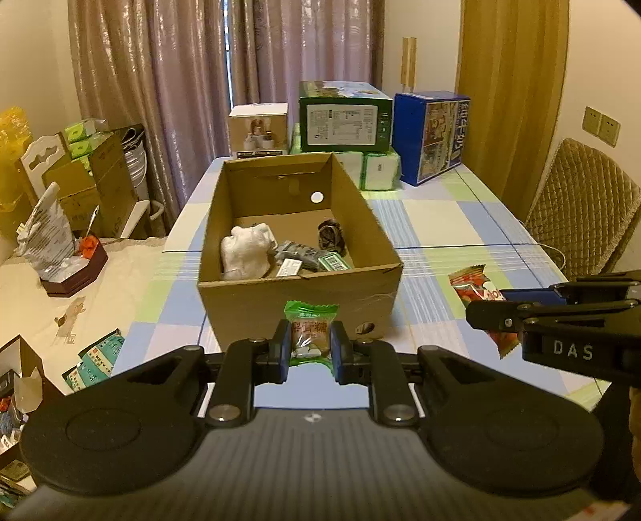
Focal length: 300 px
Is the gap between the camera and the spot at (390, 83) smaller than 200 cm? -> yes
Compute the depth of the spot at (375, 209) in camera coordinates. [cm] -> 63 cm
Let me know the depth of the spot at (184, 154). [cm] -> 159 cm
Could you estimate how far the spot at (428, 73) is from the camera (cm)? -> 89 cm
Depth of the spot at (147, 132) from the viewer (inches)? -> 56 in
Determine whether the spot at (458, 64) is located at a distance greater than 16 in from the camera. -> yes
